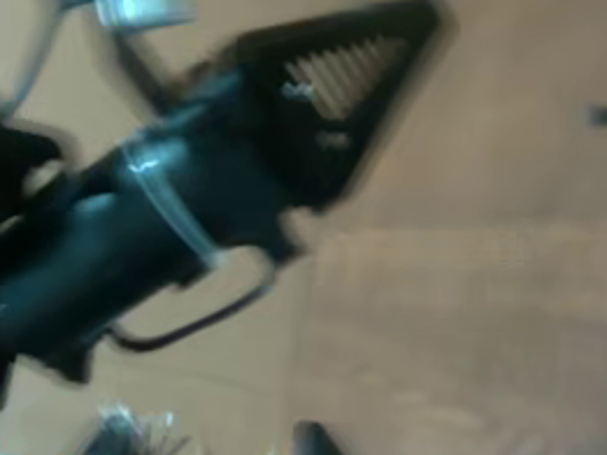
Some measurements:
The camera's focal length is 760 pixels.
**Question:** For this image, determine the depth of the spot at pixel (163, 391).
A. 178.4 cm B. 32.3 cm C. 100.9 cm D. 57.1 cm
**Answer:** C. 100.9 cm

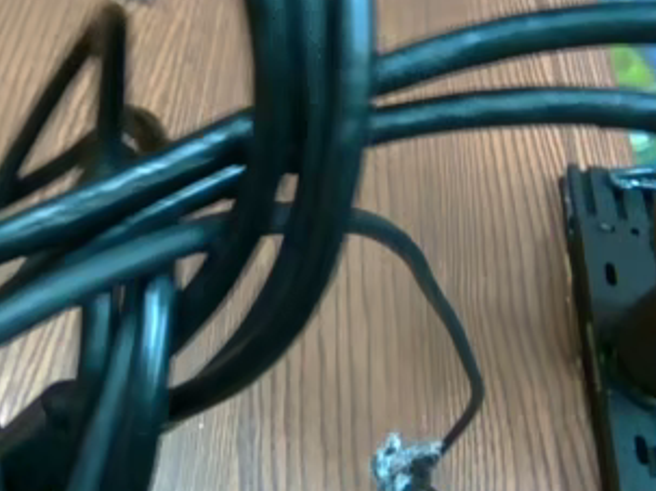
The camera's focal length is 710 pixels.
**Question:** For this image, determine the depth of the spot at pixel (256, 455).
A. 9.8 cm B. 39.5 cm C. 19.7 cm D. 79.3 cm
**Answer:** B. 39.5 cm

